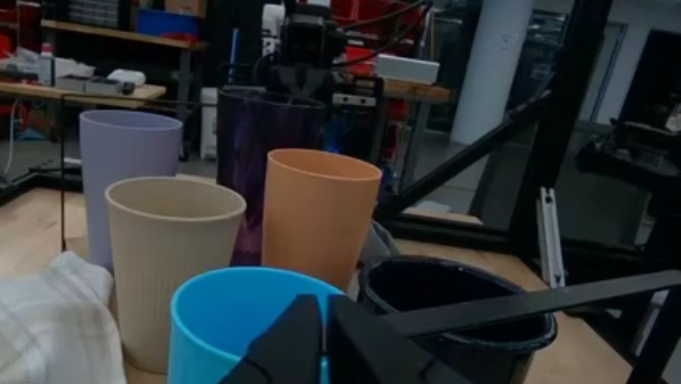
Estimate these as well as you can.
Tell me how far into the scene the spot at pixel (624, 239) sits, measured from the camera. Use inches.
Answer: 63.5 in
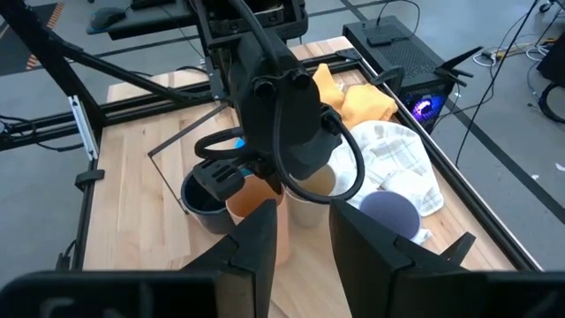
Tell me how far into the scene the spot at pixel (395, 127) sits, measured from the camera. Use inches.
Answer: 24.7 in
